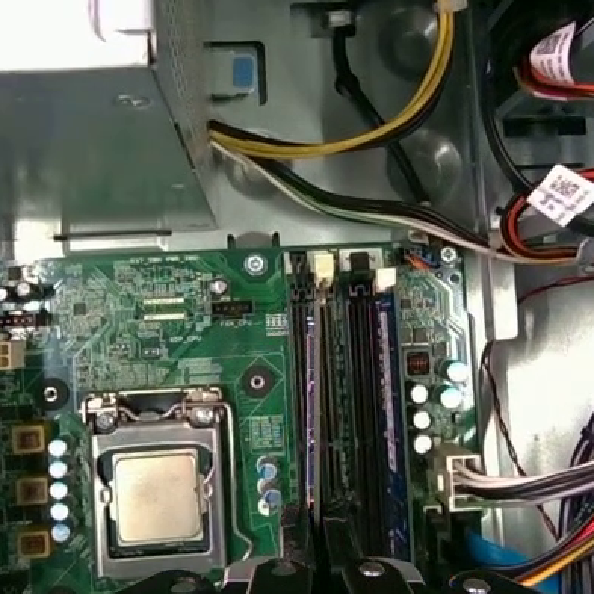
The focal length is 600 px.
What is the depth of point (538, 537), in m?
0.23
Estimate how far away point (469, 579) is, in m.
0.10
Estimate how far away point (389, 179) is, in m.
0.24
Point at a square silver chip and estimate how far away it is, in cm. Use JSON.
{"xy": [157, 484], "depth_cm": 21.2}
